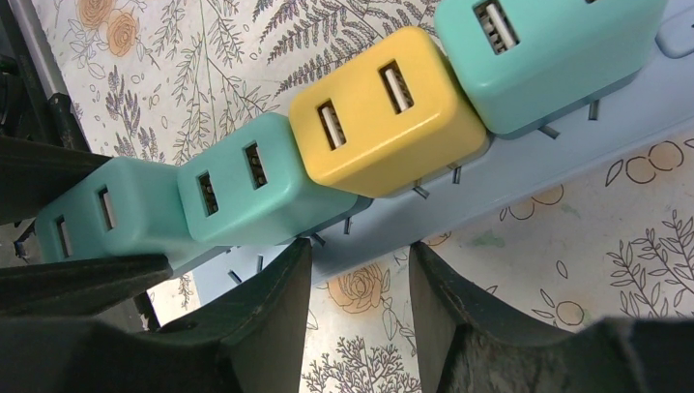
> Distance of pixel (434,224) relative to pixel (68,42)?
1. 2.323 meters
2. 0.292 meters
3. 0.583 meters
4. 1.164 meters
2
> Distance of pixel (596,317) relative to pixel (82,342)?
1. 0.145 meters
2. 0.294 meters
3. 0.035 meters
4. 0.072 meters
1
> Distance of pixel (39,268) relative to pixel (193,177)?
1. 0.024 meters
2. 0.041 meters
2
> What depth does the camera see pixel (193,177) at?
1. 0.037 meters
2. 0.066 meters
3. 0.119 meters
3
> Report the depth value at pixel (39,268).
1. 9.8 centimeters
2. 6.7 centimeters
1
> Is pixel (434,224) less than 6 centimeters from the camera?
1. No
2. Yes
1
